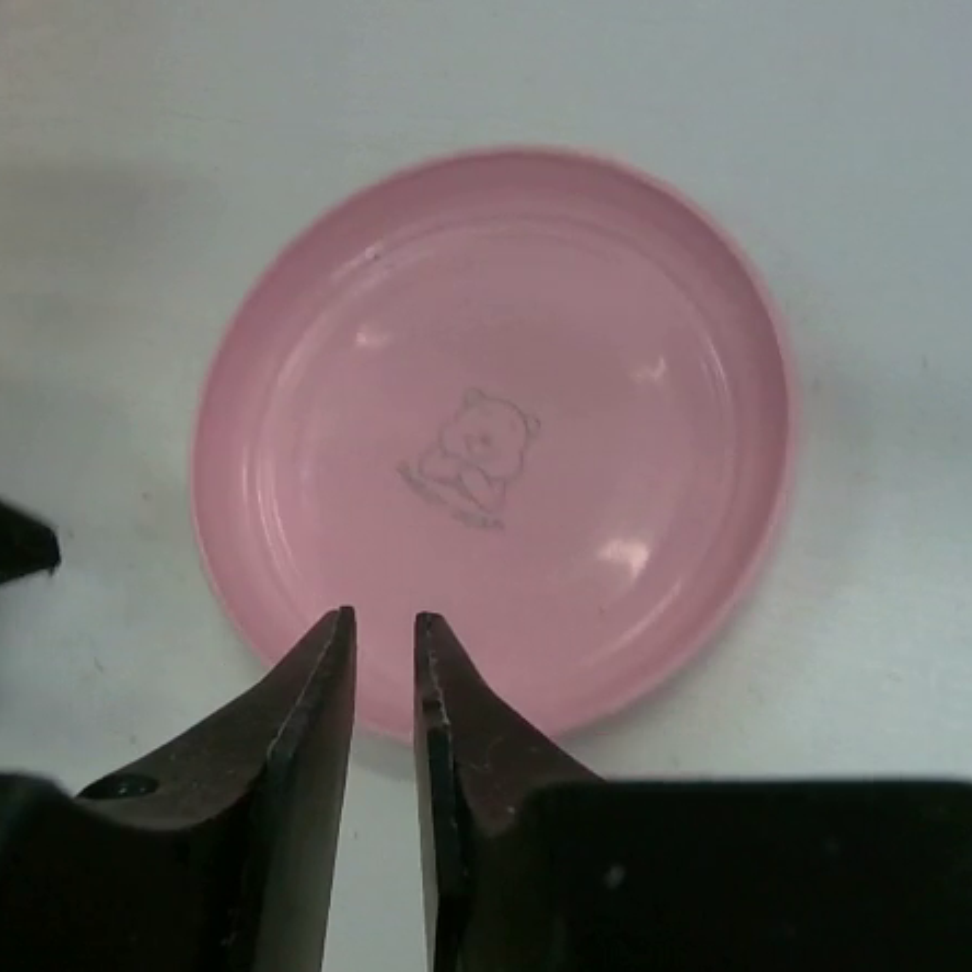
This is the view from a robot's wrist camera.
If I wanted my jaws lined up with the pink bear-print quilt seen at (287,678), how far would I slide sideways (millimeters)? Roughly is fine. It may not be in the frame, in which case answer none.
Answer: none
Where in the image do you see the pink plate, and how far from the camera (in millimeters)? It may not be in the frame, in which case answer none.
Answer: (495,419), 295 millimetres
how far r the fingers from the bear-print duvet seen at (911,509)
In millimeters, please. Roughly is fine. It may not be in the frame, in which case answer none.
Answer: none
